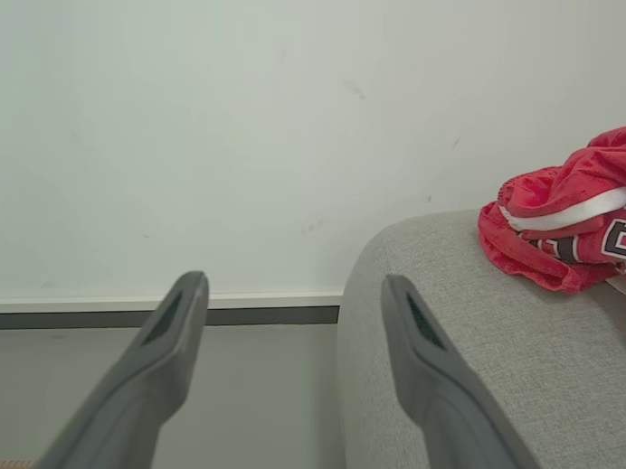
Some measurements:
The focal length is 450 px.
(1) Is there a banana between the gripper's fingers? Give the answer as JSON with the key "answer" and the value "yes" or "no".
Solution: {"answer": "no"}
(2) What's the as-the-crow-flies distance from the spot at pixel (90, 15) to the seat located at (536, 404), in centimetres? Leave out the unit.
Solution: 69.3
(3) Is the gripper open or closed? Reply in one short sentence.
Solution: The gripper is open.
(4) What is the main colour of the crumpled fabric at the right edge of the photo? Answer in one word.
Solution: Red
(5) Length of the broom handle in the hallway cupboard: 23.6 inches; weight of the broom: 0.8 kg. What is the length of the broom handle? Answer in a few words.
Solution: 23.6 inches
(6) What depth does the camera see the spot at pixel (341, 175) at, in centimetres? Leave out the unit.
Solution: 72.5
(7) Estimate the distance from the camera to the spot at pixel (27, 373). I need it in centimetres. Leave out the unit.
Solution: 74.3
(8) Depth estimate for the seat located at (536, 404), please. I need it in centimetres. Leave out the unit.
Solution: 25.2
